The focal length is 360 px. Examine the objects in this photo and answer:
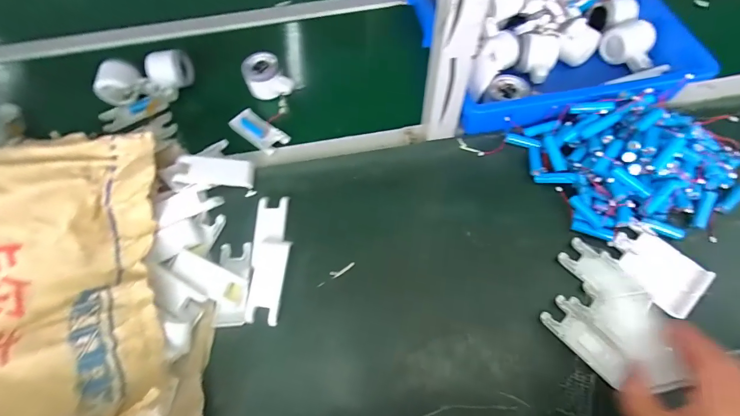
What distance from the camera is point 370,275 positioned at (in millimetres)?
468

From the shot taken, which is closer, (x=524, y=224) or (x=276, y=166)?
(x=524, y=224)

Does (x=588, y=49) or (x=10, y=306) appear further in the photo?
(x=588, y=49)

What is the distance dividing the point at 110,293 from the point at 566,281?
55.6 centimetres

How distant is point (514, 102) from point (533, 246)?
0.199 meters

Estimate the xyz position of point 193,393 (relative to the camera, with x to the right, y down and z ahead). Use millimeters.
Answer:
(-198, 208, 405)

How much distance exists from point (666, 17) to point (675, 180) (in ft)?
0.982

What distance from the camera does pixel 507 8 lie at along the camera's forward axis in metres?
0.565

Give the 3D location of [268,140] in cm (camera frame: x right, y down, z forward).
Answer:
(-15.7, -10.5, 56.1)

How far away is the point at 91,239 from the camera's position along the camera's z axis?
1.485 feet

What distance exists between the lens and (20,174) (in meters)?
0.409

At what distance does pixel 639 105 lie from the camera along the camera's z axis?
18.49 inches

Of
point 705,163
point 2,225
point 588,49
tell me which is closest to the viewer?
point 2,225

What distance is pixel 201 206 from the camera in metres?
0.505

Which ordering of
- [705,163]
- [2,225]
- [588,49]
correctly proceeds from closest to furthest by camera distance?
[2,225] < [705,163] < [588,49]

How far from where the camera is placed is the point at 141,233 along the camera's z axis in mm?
484

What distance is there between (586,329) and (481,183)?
22.1 cm

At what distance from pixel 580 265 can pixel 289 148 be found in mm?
430

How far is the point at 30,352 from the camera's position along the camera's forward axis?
405 millimetres

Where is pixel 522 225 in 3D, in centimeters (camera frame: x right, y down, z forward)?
(20.7, 2.4, 49.1)

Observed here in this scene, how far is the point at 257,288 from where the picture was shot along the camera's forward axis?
457 millimetres

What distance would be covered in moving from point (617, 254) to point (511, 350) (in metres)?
0.185

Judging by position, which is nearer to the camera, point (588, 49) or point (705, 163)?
point (705, 163)
